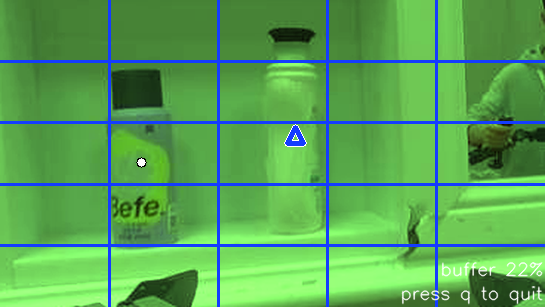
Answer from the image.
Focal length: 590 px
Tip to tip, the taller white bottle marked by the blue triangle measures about 141mm.
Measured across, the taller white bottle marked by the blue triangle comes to 35mm.
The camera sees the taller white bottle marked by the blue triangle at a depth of 398mm.
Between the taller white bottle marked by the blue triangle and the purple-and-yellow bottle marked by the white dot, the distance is 103mm.
